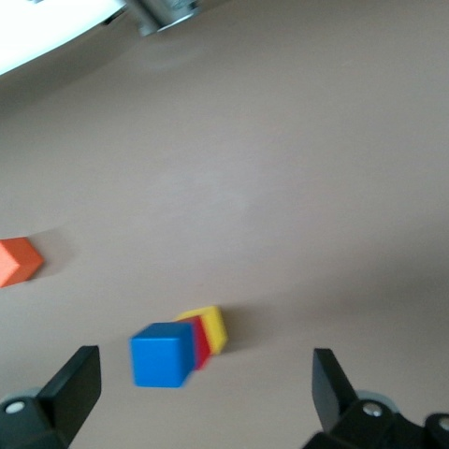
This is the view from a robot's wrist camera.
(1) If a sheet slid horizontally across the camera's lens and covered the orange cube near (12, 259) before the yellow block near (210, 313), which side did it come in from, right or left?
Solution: Left
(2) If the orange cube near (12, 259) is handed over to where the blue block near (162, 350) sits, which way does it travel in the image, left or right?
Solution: Right
